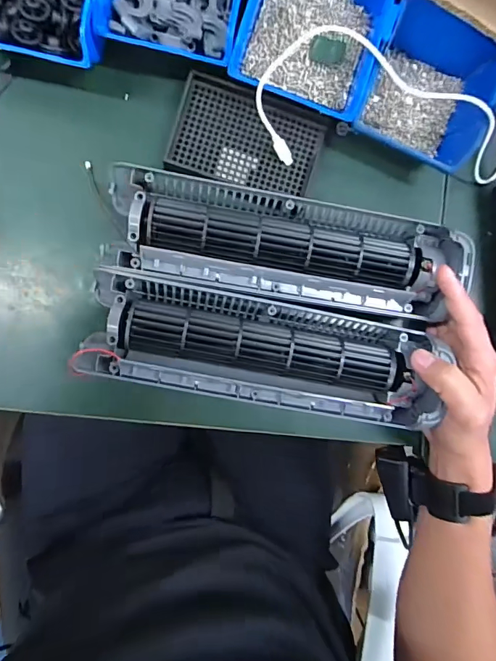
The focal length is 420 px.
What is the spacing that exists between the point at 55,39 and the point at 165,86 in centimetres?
9.5

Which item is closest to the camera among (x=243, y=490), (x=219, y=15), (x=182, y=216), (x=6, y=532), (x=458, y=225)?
(x=182, y=216)

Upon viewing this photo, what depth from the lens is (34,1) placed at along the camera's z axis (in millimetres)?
342

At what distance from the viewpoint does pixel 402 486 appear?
0.41 metres

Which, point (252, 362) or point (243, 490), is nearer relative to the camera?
point (252, 362)

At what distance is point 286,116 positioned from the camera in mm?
390

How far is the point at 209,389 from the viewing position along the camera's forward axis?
0.35m

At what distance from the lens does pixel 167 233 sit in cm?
34.1

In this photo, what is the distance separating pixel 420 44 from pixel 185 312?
0.35 m

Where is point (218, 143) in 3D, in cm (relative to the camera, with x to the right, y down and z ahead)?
(-2.7, -17.3, 38.7)

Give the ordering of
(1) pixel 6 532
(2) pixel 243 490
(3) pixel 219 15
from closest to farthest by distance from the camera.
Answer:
(3) pixel 219 15
(2) pixel 243 490
(1) pixel 6 532

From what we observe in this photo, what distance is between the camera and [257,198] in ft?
1.17

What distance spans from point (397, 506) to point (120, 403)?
304 millimetres

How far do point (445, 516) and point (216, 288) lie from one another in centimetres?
29.3

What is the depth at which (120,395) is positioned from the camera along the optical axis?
1.473 ft

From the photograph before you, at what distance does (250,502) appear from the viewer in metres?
0.52

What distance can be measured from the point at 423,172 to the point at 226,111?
0.21 metres

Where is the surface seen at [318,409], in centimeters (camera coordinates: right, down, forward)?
(6.1, 6.8, 35.8)

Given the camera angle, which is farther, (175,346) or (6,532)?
(6,532)

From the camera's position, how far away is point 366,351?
35.7cm

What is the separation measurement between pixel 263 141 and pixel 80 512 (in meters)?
0.45

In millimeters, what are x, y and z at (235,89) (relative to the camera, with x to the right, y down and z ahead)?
(-12, -224, 388)

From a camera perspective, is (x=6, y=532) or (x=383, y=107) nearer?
(x=383, y=107)
